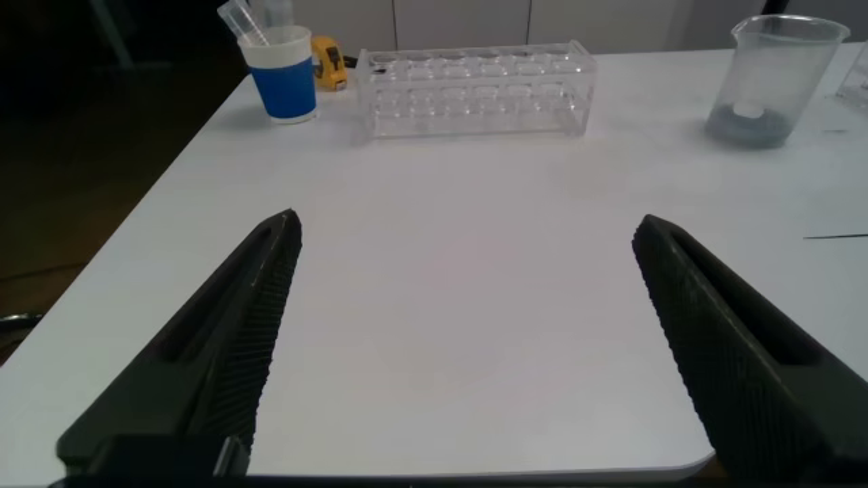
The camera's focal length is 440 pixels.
Tell me how wide the blue cup is.
a. 9 centimeters
b. 6 centimeters
c. 4 centimeters
Answer: b
What's the distance from my viewpoint to the blue cup?
a. 91 centimeters
b. 46 centimeters
Answer: b
